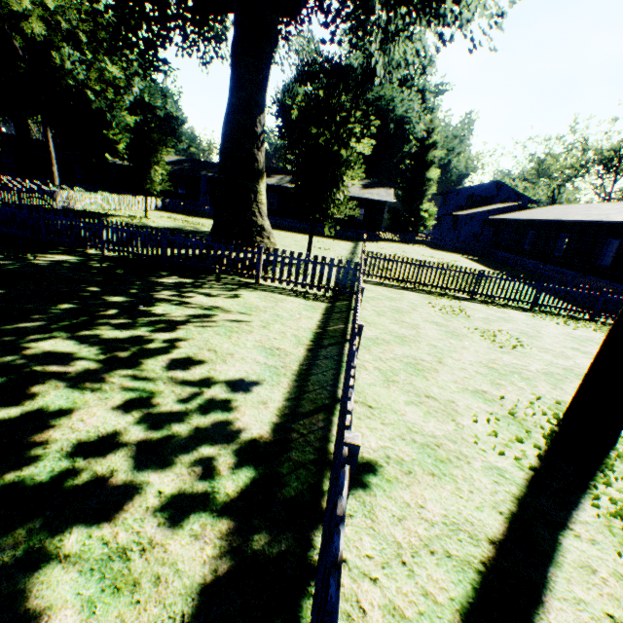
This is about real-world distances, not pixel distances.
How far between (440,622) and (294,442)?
2.08 metres

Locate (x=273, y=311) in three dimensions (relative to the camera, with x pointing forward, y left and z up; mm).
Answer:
(8352, 1031, -13)

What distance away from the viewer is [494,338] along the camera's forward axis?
8.82m

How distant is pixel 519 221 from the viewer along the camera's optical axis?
31328 mm

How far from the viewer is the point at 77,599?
2170 millimetres

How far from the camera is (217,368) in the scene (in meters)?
5.28

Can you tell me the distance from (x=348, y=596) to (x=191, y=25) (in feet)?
113

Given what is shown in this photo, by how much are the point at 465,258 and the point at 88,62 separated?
44033mm

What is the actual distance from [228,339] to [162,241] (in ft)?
22.0

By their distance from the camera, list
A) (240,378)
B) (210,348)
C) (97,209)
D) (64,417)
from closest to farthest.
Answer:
(64,417)
(240,378)
(210,348)
(97,209)

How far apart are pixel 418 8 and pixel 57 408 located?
19020mm

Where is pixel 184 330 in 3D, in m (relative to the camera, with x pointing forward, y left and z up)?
(6.49, 2.65, -0.40)

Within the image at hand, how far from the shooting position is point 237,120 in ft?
49.8

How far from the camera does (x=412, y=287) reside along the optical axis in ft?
46.3

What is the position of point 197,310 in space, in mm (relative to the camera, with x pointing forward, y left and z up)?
(7691, 2824, 36)

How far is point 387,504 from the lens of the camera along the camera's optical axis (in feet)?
10.6

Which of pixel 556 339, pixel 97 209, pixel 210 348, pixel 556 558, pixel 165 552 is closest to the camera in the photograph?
pixel 165 552

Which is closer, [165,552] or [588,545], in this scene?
[165,552]

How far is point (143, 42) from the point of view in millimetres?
16688

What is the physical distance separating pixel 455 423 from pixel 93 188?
52800mm

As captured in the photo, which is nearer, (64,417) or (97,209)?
(64,417)

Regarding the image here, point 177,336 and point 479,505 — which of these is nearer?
point 479,505

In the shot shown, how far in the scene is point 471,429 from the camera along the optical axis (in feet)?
15.3
